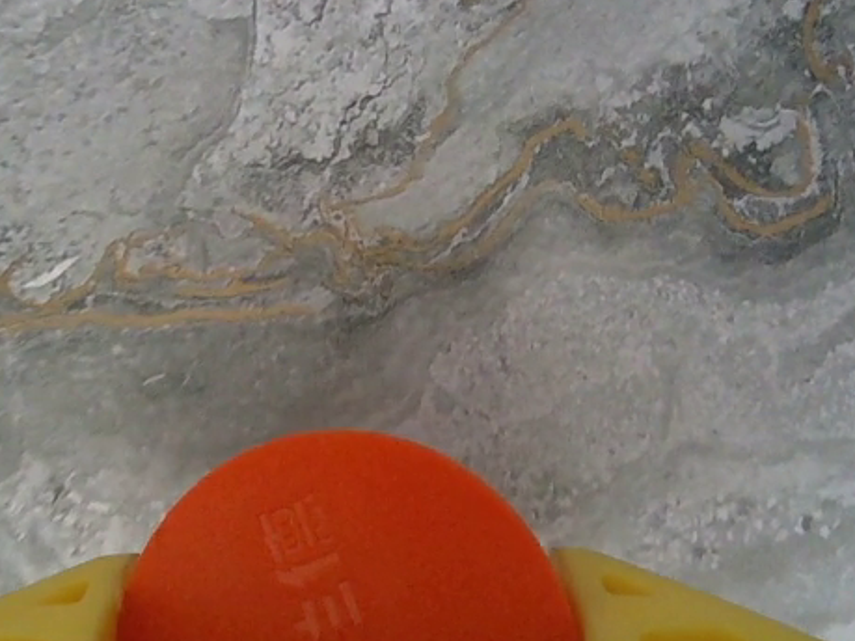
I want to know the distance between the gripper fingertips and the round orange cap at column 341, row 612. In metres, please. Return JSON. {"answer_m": 0.022}
